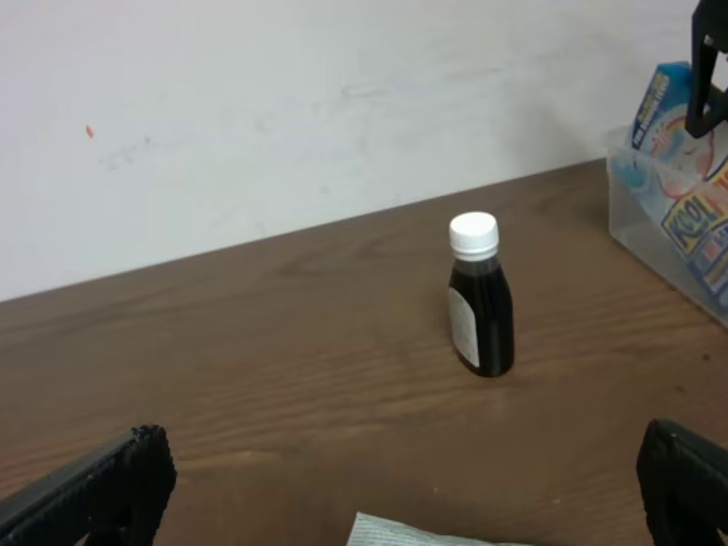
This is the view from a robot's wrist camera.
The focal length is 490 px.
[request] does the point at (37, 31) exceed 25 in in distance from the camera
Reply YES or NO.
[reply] NO
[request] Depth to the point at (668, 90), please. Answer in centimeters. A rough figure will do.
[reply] Estimated at 36 cm.
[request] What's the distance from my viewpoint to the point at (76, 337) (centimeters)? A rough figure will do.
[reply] The depth is 51 cm.
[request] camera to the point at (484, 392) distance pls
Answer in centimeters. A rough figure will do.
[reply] Estimated at 33 cm.
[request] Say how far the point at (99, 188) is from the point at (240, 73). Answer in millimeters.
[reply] Looks like 207 mm.
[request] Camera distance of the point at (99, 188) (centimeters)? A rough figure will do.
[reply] It's roughly 57 cm from the lens.
